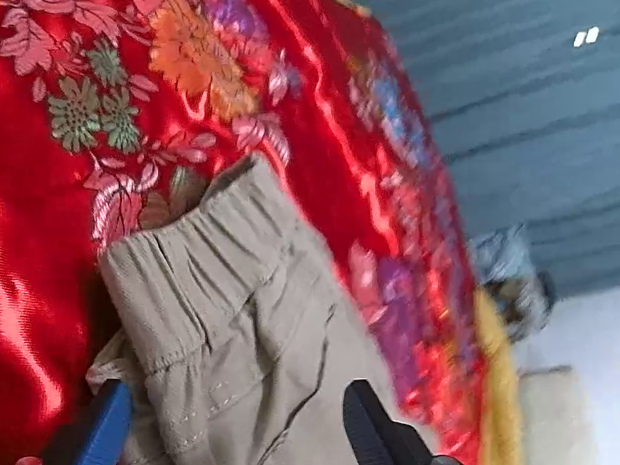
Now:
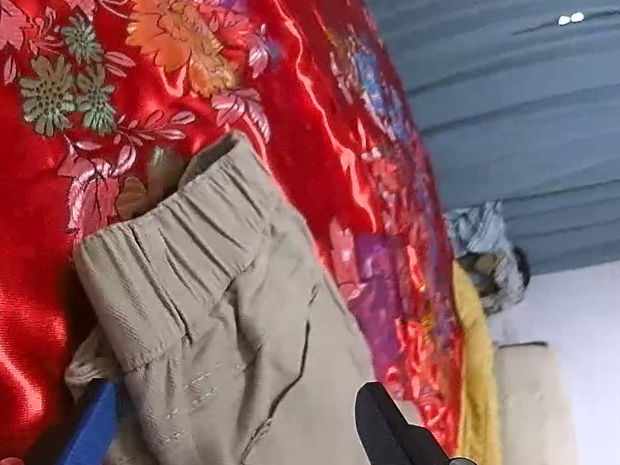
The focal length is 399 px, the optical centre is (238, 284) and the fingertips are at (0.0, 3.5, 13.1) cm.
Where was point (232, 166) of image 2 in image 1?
[251, 184]
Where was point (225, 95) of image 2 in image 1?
[245, 120]
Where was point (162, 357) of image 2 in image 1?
[182, 362]
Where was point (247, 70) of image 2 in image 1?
[266, 96]
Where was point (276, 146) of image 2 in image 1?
[296, 170]
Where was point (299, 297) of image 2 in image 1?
[318, 314]
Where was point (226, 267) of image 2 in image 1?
[246, 281]
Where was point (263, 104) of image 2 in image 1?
[283, 128]
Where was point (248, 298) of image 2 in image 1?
[267, 312]
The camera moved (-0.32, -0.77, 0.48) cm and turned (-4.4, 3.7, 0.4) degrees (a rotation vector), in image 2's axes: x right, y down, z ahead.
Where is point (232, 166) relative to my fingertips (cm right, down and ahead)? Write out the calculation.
Same point in image 1: (251, 184)
Lens distortion: small
Without the rotation = (251, 184) rotated by (4.4, -3.7, -0.4) degrees = (224, 151)
Parallax in y = 151 − 166 = -15 px
Pixels from centre = 151 − 284 = -133 px
Depth = (focal length × move down − pixels from centre × move ahead) / parallax = (399 × (-0.77) − (-133) × 0.48) / (-15) = (-307.23 − (-63.84)) / (-15) = -243.39 / (-15) = 16.2 cm
Right of the camera = (x − centre x) × depth / focal length = (232 − 238) × 16.2 / 399 = -0.2 cm
Down from the camera = (y − centre y) × depth / focal length = (166 − 284) × 16.2 / 399 = -4.8 cm
Offset = (right, down, depth) − fingertips = (-0.2, -4.8, 16.2) − (0.0, 3.5, 13.1) = (-0.2, -8.3, 3.1) cm
Between the fingers? no
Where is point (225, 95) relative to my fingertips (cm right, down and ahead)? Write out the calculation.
Same point in image 1: (245, 120)
Lens distortion: too large to triangulate
Estimated depth ≈ 23.5 cm
Right of the camera ≈ -0.8 cm
Down from the camera ≈ -12.1 cm
Offset = (right, down, depth) − fingertips = (-0.8, -12.1, 23.5) − (0.0, 3.5, 13.1) = (-0.8, -15.6, 10.4) cm
Between the fingers? no
